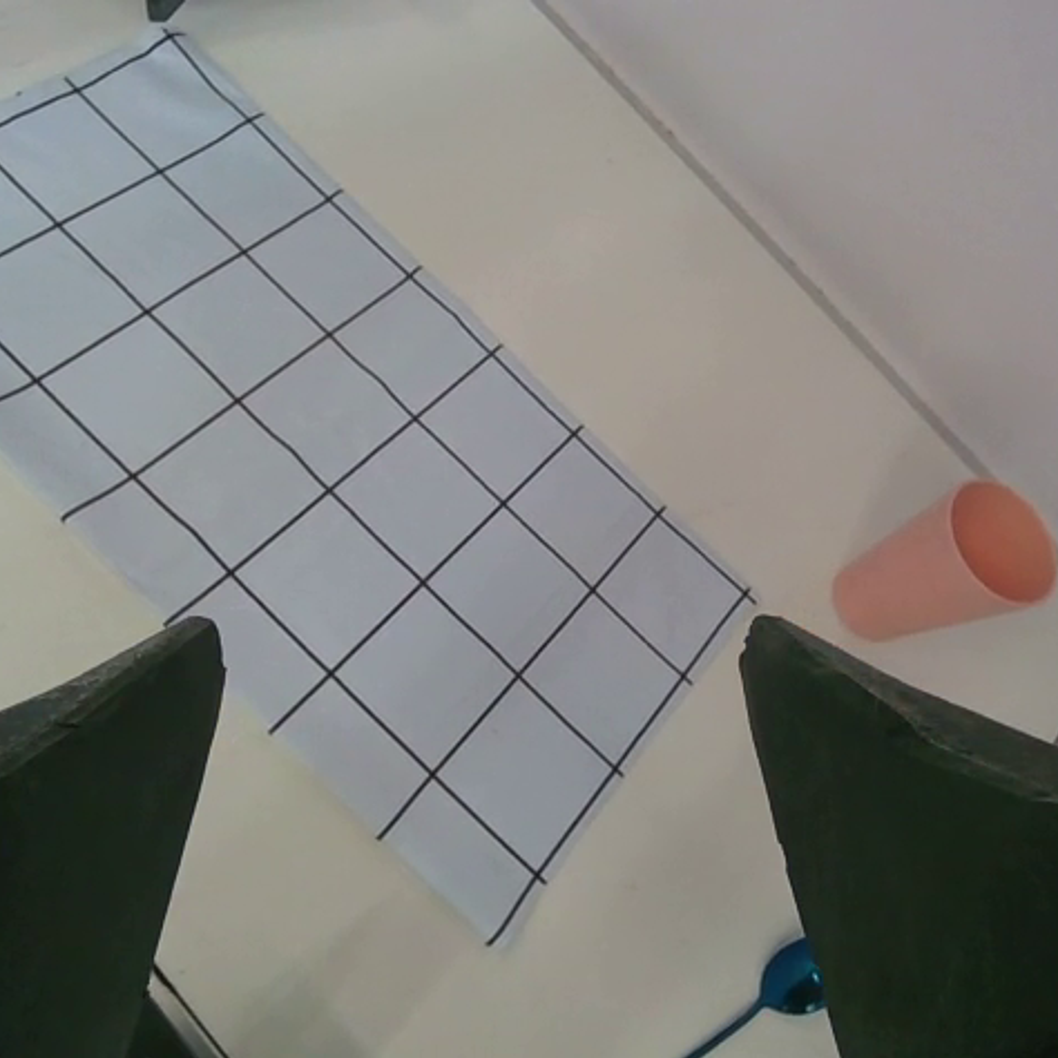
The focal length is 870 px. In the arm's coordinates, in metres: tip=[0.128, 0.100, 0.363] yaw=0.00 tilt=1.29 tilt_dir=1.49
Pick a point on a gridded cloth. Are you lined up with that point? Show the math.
Gridded cloth: pixel (293, 440)
Where the gripper would land if lowered straight down: (300, 811)
Gap right in the image ~ -0.021 m
Gap up in the image ~ 0.225 m
Image right, in the arm's axes = (cos(yaw), sin(yaw)) = (cos(0.00), sin(0.00)) = (1.000, 0.000)
Image up, in the arm's axes = (-sin(yaw), cos(yaw)) = (0.000, 1.000)
Move = gap right * image right + gap up * image up = -0.021 * (1.000, 0.000) + 0.225 * (0.000, 1.000) = (-0.021, 0.225) m
New position = tip + move = (0.128, 0.100) + (-0.021, 0.225) = (0.107, 0.325) m
Distance to move = sqrt((-0.021)**2 + 0.225**2) = 0.226 m
Lined up (within 0.02 m)? 0.226 >= 0.02, so no
